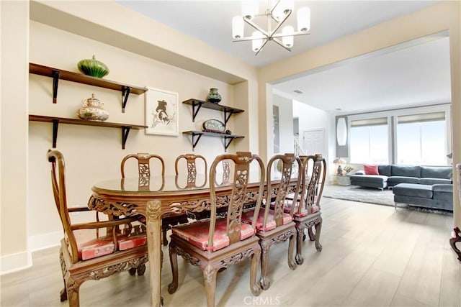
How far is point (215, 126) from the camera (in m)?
3.656
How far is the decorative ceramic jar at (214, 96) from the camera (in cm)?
360.4
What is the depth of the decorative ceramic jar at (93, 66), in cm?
237.4
